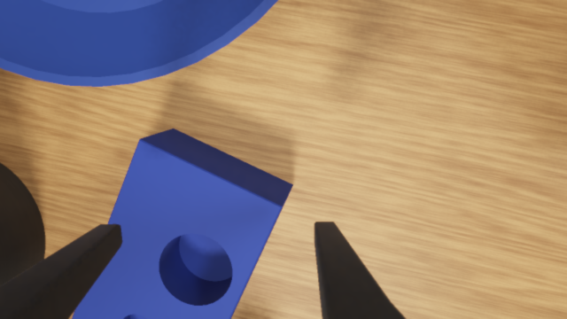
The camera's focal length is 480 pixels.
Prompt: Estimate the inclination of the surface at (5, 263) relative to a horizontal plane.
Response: 88°

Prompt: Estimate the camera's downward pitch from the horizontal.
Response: 77°

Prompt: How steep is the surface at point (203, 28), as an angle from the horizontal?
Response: 30°

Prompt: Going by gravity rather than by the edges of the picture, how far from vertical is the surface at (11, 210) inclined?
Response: 2°

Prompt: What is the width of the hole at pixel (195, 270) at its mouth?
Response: 0.03 m

